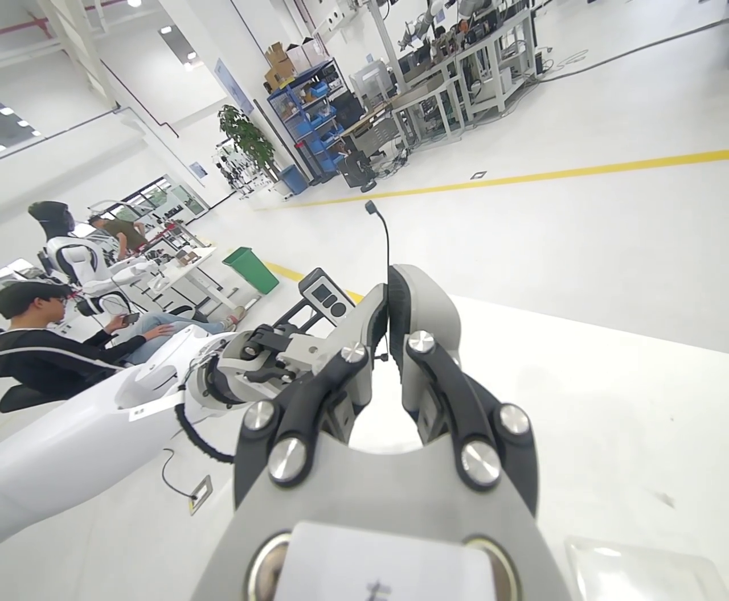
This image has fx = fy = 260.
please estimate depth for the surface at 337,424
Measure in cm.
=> It's 7.6 cm away.
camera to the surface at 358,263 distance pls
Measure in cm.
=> 219.9 cm.
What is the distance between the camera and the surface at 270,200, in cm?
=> Around 547.4 cm.
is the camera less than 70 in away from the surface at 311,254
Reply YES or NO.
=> NO.
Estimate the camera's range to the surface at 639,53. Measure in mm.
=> It's about 2596 mm away.
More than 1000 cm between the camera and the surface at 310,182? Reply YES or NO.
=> NO.
